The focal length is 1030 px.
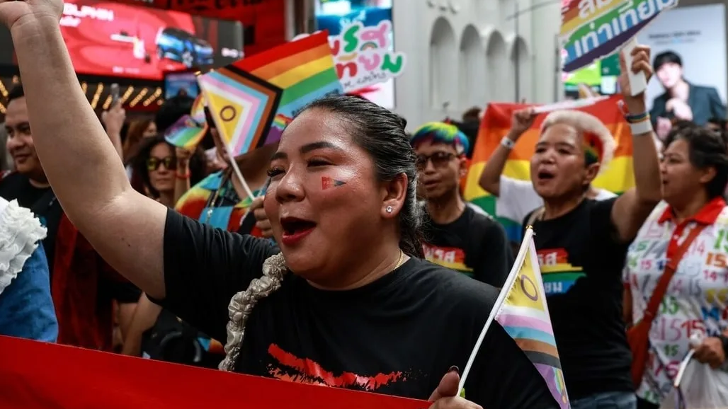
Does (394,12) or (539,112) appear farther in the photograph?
(394,12)

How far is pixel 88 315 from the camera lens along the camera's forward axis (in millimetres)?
3978

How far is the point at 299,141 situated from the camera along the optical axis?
208 cm

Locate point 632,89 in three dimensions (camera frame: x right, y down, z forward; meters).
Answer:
(1.08, -0.46, 4.18)

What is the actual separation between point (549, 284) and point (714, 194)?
0.93 metres

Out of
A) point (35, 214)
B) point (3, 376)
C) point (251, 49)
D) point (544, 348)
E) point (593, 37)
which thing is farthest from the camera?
point (251, 49)

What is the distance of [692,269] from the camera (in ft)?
14.4

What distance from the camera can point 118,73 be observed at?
18.7 m

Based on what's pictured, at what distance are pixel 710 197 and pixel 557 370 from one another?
3.00 metres

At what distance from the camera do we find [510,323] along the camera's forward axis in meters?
1.79

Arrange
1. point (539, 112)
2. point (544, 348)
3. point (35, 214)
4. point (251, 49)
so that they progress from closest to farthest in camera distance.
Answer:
point (544, 348), point (35, 214), point (539, 112), point (251, 49)

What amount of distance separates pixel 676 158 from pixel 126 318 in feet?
8.26

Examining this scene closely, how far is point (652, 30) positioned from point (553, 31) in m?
21.5

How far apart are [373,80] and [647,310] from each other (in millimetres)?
3435

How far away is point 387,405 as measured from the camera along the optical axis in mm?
1706

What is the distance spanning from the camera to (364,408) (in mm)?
1737

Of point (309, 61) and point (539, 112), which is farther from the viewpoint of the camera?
point (539, 112)

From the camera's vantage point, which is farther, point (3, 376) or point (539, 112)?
point (539, 112)

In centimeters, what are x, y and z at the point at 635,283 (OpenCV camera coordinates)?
(121, 35, 463)

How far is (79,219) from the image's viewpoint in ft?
6.97

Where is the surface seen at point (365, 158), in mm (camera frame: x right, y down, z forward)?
(3, -92, 2074)

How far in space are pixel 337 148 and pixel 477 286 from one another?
0.39 meters

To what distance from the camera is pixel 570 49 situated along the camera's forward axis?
5211mm
